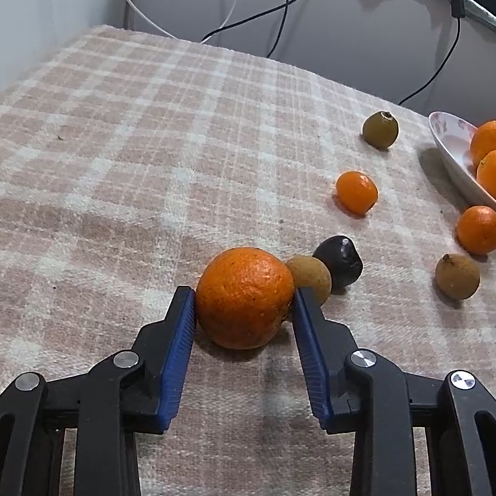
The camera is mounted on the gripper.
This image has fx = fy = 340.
Quick one: depth of the dark fruit seen at (338,254)? Answer in a sentence.

The depth of the dark fruit seen at (338,254) is 15.4cm.

Teleop here, how wide is the medium orange seen at (246,288) so I can set the jaws? Answer in a sentence.

The physical width of the medium orange seen at (246,288) comes out to 3.2cm.

Distance of the medium orange seen at (246,288) from the lens? Answer in a sentence.

Looking through the camera, the medium orange seen at (246,288) is about 10.7cm away.

